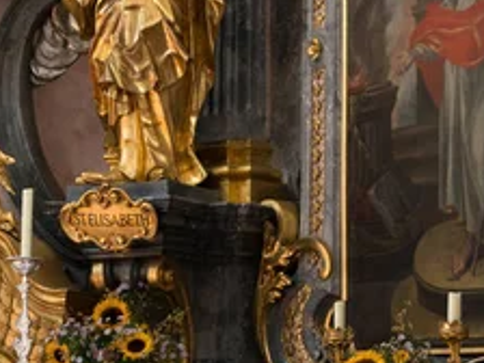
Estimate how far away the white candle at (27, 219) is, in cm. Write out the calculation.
Endpoints: (28, 187), (26, 259)
Physical size ≈ 29.4 cm
Size in pixels = √((28 - 26)² + (259 - 187)²) = 72 px
Focal length ≈ 1840 px
Distance from the camera = focal length × physical size / size in pixels = 1840 × 29.4 / 72 = 751.3 cm
